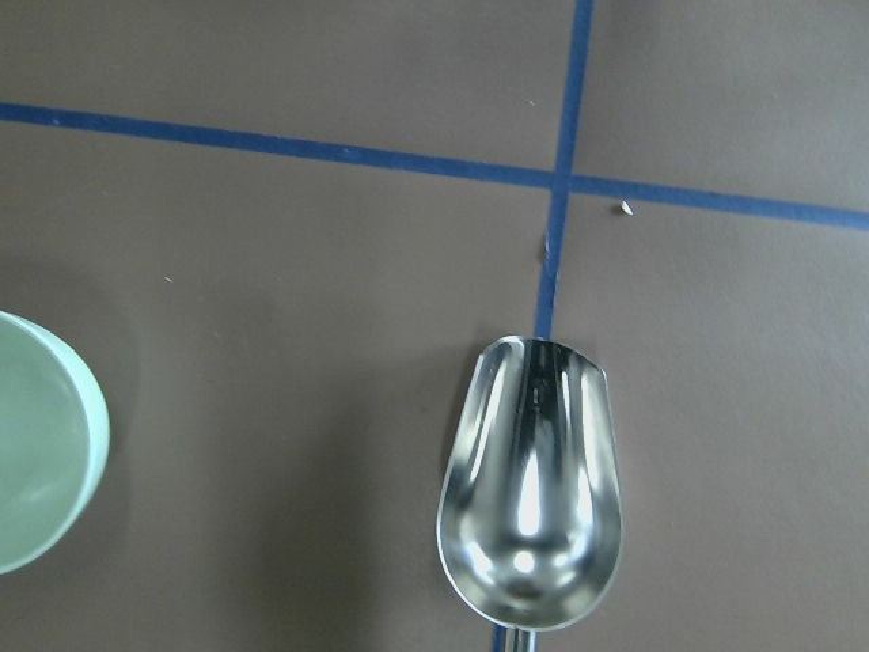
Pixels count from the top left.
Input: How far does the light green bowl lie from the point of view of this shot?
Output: 36.0 cm
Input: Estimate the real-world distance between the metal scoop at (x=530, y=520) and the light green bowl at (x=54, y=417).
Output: 27.5 cm
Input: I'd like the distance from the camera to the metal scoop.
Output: 33.7 cm
